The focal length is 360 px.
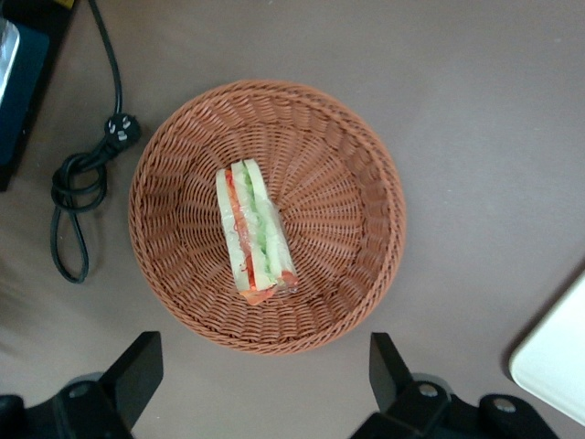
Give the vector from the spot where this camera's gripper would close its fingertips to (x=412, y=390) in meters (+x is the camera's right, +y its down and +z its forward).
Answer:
(0.047, -0.003, -0.059)

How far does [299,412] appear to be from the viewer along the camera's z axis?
1.563 ft

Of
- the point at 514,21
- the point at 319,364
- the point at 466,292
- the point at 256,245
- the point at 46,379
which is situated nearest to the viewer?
the point at 256,245

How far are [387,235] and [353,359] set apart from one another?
0.186 meters

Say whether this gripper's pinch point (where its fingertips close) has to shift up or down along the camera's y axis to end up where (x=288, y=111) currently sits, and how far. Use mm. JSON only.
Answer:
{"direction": "up", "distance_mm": 169}

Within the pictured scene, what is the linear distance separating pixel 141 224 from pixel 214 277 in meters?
0.107

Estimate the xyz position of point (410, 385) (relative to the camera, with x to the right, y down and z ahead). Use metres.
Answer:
(0.036, 0.049, 0.108)

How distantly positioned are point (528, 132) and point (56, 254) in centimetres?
58.1

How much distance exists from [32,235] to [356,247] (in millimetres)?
410

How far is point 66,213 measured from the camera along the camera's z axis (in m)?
0.443

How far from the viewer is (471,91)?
1.251 feet

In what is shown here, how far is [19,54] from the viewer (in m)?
0.328

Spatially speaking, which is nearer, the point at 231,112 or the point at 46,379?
the point at 231,112

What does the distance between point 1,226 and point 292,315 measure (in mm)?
389

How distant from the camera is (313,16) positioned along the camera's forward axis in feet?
1.240

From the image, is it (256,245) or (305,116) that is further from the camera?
(305,116)

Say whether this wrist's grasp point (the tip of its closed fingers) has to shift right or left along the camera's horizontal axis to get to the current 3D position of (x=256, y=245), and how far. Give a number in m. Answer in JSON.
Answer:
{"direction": "left", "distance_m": 0.023}

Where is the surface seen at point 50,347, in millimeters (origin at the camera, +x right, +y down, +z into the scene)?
(-335, 168, 483)

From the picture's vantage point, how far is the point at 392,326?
1.449 feet

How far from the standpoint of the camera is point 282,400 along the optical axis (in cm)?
47.5

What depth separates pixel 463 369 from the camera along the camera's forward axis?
0.446 meters

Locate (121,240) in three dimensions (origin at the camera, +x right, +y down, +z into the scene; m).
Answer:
(-0.219, 0.020, 0.445)

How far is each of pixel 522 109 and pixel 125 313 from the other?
534 mm

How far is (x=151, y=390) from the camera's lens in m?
0.139

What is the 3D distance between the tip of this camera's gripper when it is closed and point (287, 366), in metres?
0.329

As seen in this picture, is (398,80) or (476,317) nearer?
(398,80)

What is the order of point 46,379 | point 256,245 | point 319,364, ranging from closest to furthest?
point 256,245 → point 319,364 → point 46,379
